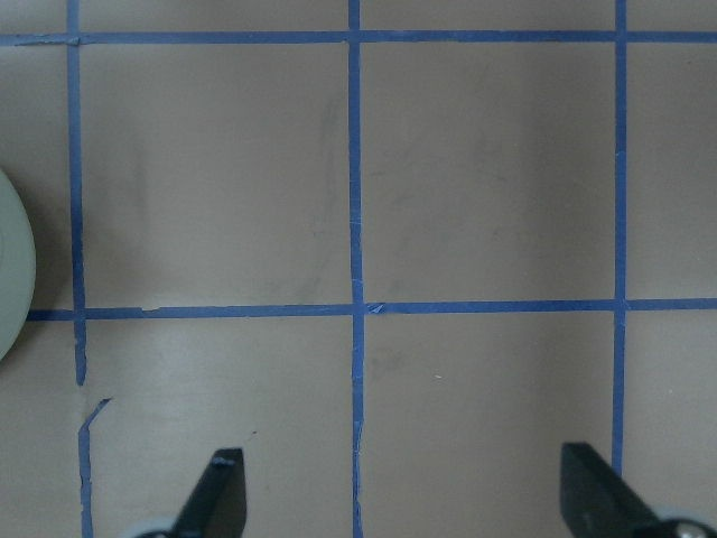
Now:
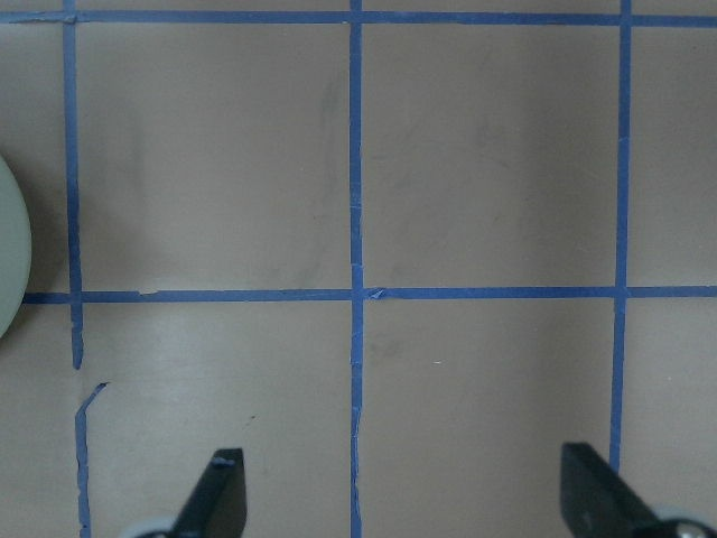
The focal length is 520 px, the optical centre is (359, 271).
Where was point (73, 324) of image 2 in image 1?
[76, 341]
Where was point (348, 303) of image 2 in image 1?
[349, 317]
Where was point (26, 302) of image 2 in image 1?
[30, 319]
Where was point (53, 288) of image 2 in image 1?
[57, 305]
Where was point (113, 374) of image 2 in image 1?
[116, 391]
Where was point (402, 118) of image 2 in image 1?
[401, 134]
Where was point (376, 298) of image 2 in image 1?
[377, 313]
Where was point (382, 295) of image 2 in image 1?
[382, 309]
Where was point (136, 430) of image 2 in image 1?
[138, 446]
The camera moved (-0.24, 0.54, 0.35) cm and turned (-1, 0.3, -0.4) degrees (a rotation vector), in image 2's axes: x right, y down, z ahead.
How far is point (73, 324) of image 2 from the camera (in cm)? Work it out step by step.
Same point in image 1: (76, 341)
Lens distortion: small
Corrected for the turn = (76, 341) rotated by (1, -0.3, 0.4) degrees = (73, 330)
Parallax in y = 330 - 324 = 6 px, too small to triangulate
Depth ~ 44.9 cm
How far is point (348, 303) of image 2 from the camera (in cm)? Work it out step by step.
Same point in image 1: (349, 317)
Lens distortion: small
Corrected for the turn = (349, 317) rotated by (1, -0.3, 0.4) degrees = (346, 308)
Parallax in y = 308 - 303 = 5 px, too small to triangulate
Depth ~ 45.7 cm
